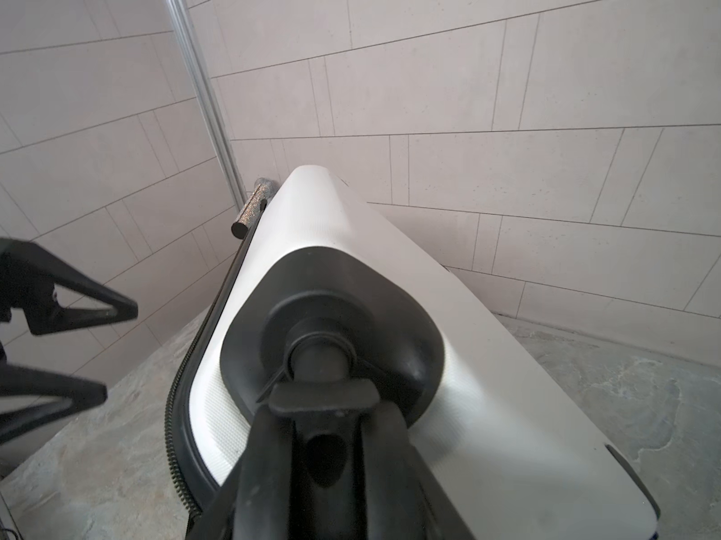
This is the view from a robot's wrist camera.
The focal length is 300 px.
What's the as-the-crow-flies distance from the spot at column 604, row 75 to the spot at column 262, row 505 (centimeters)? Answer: Approximately 55.7 cm.
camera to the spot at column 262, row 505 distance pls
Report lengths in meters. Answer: Approximately 0.058 m.
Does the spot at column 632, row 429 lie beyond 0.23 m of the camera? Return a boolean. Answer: True
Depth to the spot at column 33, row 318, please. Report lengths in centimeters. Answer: Approximately 19.9 cm.
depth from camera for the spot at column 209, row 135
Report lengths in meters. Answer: Approximately 0.765 m.
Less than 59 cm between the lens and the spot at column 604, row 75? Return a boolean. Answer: True
